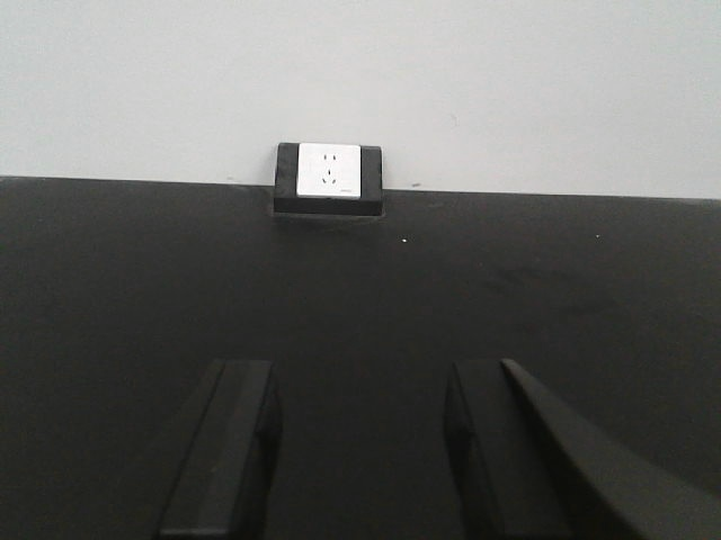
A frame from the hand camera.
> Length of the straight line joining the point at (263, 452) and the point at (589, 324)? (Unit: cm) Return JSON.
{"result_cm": 54.7}
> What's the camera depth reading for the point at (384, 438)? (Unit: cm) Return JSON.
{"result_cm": 43.9}
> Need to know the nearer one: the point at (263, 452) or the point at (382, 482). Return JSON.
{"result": "point at (263, 452)"}
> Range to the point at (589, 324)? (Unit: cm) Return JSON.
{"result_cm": 58.1}
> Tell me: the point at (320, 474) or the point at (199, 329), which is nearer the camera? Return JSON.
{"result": "point at (320, 474)"}
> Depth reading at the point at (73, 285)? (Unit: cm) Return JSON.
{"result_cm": 59.1}
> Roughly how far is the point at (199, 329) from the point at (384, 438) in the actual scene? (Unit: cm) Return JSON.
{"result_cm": 21.4}
